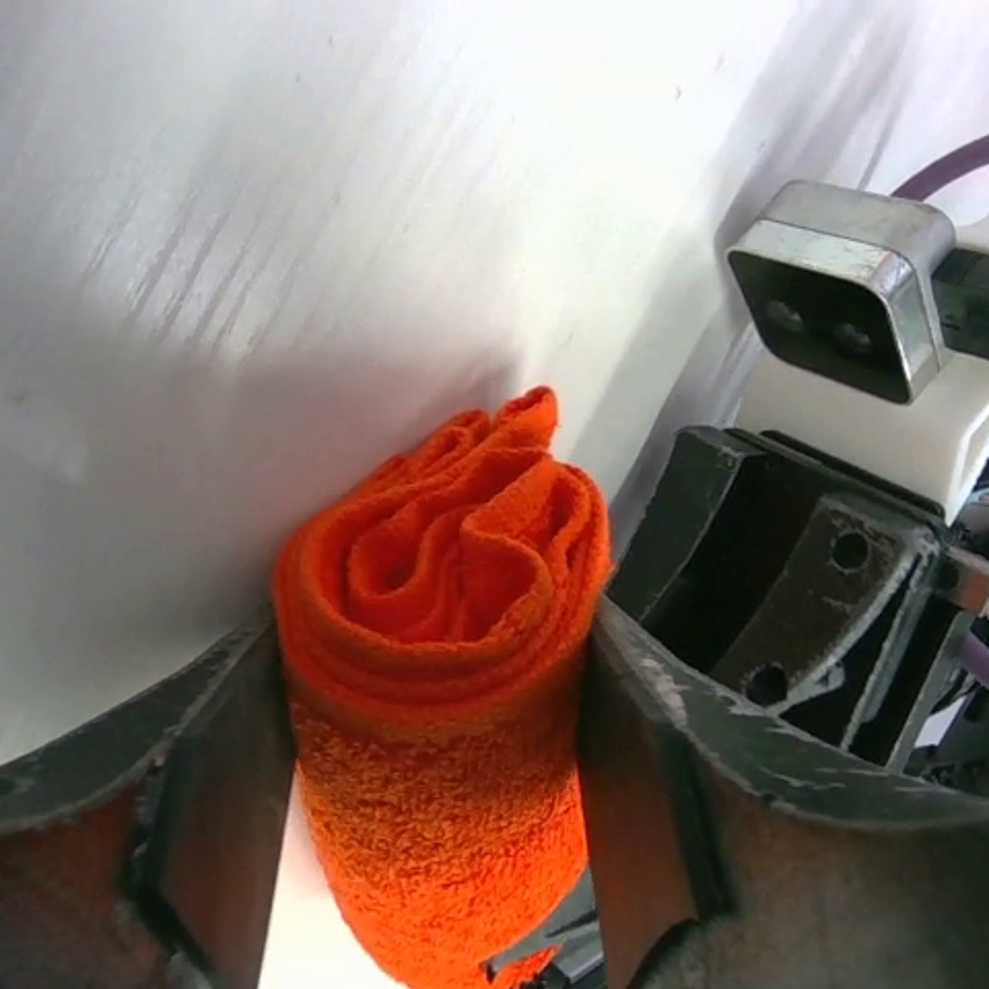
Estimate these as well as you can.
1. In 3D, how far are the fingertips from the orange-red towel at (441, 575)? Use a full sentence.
The distance separating the orange-red towel at (441, 575) from the fingertips is 20 mm.
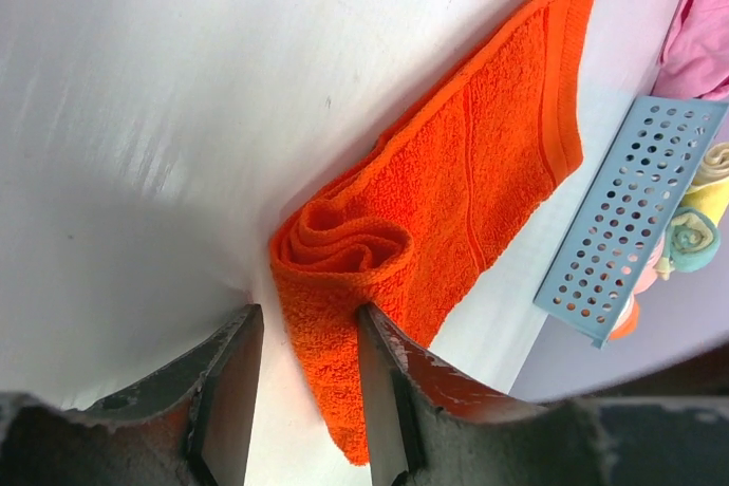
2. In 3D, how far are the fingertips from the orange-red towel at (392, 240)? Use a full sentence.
The distance separating the orange-red towel at (392, 240) from the fingertips is 36 mm.
